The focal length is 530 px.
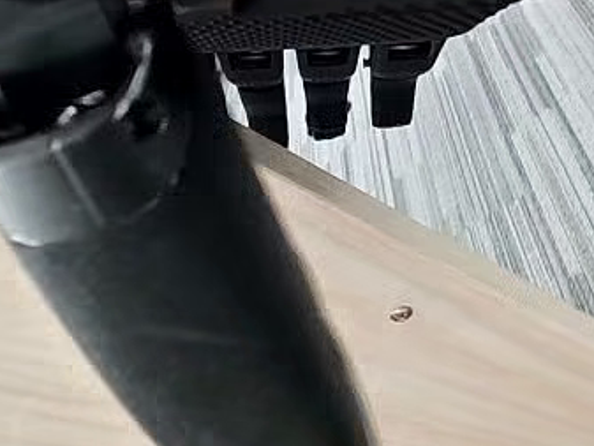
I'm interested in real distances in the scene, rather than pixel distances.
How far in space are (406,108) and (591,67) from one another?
0.999 metres

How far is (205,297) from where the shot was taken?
0.071m

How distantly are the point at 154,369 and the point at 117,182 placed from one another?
30mm

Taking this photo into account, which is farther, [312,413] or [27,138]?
[312,413]

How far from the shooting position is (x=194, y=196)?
0.065m

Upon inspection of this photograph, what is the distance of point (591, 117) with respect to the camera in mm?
932

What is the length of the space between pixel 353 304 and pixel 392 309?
0.011m

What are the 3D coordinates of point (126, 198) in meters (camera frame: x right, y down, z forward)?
(-0.020, -0.003, 0.060)

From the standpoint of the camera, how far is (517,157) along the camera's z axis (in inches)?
40.87

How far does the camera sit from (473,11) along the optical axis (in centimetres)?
6.8

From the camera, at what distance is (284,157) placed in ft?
0.374

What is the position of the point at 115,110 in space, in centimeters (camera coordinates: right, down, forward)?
(-2.0, -1.2, 5.6)

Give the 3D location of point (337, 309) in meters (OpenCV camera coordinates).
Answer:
(0.010, 0.021, 0.137)

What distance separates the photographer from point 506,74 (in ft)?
3.751

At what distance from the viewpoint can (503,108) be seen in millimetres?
1118

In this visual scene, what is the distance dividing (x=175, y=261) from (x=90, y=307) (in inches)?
0.51

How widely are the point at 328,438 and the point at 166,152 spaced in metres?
0.058

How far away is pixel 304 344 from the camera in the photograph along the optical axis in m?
0.085

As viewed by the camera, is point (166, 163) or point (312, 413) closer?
point (166, 163)

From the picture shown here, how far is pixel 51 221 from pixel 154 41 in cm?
2.4
